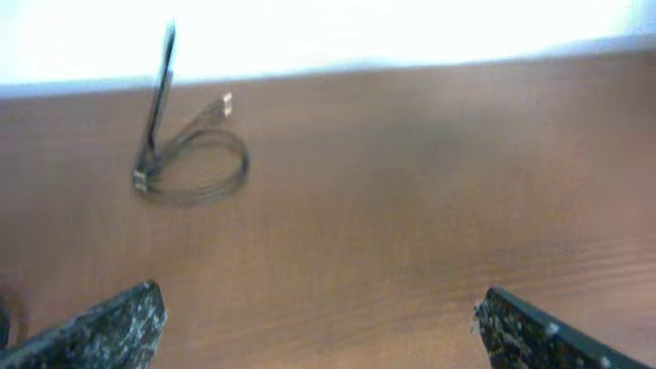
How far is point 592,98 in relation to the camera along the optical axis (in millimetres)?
504

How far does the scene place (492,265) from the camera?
1.036ft

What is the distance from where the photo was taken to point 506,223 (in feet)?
1.14

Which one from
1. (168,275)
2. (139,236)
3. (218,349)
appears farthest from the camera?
(139,236)

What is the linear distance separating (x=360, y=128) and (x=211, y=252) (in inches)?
9.44

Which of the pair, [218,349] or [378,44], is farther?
[378,44]

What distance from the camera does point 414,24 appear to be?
53.0cm

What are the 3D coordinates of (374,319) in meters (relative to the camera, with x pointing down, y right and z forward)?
(0.113, 0.039, 0.280)

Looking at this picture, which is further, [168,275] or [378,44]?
[378,44]

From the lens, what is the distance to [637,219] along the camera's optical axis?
35.7 centimetres

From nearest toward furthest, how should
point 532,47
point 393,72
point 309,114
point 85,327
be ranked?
point 85,327
point 309,114
point 393,72
point 532,47

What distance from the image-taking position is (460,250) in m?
0.33

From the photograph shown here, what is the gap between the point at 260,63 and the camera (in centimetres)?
52.5

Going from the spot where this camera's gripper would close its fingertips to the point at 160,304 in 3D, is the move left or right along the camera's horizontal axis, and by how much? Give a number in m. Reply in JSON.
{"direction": "left", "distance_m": 0.047}

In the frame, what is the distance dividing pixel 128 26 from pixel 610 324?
63.4 cm

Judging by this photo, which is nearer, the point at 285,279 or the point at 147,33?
the point at 285,279

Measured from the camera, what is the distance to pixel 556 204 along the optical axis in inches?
14.45

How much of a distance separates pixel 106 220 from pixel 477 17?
603 millimetres

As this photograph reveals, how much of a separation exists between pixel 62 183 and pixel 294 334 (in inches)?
12.03

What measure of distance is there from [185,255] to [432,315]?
230mm

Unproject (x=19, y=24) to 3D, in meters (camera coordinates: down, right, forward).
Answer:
(-0.204, -0.391, 0.419)

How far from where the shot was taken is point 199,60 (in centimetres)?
50.2

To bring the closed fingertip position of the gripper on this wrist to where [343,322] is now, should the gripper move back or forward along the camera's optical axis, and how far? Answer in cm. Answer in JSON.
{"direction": "forward", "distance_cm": 18.2}

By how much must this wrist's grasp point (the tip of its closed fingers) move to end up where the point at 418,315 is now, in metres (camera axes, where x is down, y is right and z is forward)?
(0.078, 0.078, 0.188)

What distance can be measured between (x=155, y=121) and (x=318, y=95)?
22.2cm

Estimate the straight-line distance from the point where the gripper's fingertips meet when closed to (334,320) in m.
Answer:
0.20

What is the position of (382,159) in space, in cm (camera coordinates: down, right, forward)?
(-3.1, 6.5, 40.3)
